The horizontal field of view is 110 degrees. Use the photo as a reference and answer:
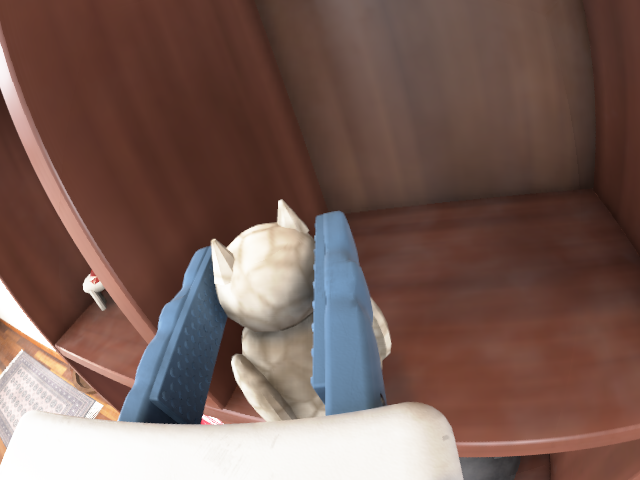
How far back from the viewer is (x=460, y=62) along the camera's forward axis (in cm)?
25.8

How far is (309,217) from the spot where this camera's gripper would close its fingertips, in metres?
0.215

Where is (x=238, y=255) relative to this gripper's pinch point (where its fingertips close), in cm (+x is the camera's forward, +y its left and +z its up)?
(-2.5, 2.9, -0.6)

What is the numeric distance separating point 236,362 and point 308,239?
2.24 inches

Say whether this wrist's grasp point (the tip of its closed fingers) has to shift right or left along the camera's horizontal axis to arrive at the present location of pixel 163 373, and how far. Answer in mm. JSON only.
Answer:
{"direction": "left", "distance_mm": 47}

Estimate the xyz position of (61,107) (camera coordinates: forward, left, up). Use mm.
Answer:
(116, 123, 63)

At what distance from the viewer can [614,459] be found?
171 mm

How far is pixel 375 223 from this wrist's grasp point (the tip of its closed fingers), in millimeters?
223

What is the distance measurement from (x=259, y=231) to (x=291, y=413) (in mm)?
74

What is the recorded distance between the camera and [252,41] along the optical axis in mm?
270

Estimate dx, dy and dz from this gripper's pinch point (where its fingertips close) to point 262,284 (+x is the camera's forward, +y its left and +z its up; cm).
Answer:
(-3.0, 2.0, -1.5)

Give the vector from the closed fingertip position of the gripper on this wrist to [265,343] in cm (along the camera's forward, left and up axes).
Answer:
(-1.6, 2.2, -4.0)

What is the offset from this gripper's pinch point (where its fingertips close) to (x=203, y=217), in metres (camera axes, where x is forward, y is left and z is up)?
(0.071, 0.077, 0.014)

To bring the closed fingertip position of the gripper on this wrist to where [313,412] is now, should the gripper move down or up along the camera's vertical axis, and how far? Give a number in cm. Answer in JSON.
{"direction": "down", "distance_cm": 7.2}

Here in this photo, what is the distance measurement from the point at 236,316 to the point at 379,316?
0.062 meters

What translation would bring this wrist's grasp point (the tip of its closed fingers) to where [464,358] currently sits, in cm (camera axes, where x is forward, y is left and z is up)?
(4.6, -8.8, -7.4)

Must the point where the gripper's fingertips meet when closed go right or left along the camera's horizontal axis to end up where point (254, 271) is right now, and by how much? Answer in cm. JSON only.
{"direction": "left", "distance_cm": 2.3}

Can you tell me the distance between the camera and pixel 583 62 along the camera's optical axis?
21.0cm

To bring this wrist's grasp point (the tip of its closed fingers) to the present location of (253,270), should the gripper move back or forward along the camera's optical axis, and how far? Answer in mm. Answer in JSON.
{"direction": "back", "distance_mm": 29}

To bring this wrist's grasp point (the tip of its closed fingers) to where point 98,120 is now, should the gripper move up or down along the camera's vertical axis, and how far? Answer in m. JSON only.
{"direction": "up", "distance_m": 0.060}
